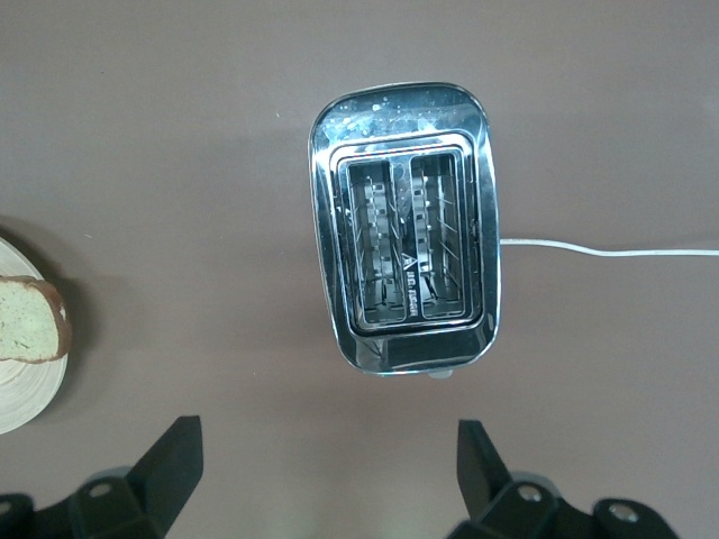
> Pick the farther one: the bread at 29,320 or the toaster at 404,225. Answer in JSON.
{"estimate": "bread"}
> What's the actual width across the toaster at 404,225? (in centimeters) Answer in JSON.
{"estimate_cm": 15.2}
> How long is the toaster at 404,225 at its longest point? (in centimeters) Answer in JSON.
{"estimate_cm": 24.4}
